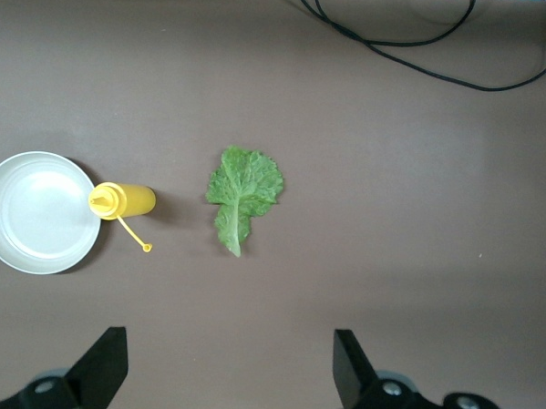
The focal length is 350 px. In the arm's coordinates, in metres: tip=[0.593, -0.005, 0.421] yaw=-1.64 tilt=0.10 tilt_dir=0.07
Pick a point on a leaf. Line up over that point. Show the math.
Leaf: at (247, 182)
Spot straight below the gripper: (251, 240)
Offset right in the picture: about -0.005 m
Offset up in the picture: about 0.095 m
Picture right, in the arm's axes = (cos(yaw), sin(yaw)) = (cos(-1.64), sin(-1.64)) = (-0.069, -0.998)
Picture up, in the arm's axes = (-sin(yaw), cos(yaw)) = (0.998, -0.069)
Move = offset right * picture right + offset up * picture up = -0.005 * (-0.069, -0.998) + 0.095 * (0.998, -0.069) = (0.095, -0.002) m
New position = tip + move = (0.593, -0.005) + (0.095, -0.002) = (0.688, -0.007) m
Length of the move = sqrt(0.095^2 + (-0.002)^2) = 0.095 m
Lined up before moving (within 0.02 m)? 0.095 >= 0.02, so no
